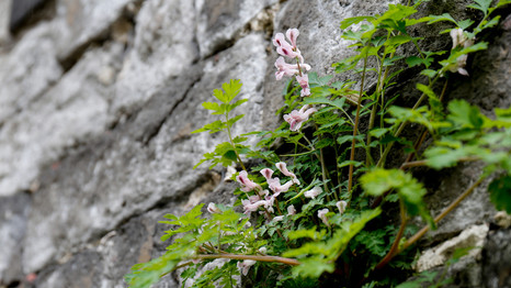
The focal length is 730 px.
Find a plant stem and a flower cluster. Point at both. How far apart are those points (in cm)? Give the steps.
Plant stem: pixel (356, 125), depth ~ 41.2 cm
Flower cluster: pixel (293, 72), depth ~ 43.2 cm
Offset in the image plane ~ 4.9 cm
Depth offset = 43.2 - 41.2 = 2.0 cm
Distance = sqrt(offset in the image plane**2 + depth offset**2) = sqrt(4.9**2 + 2.0**2) = 5.3 cm
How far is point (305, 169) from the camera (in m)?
0.46
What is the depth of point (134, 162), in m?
0.63
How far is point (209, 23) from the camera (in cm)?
61.5
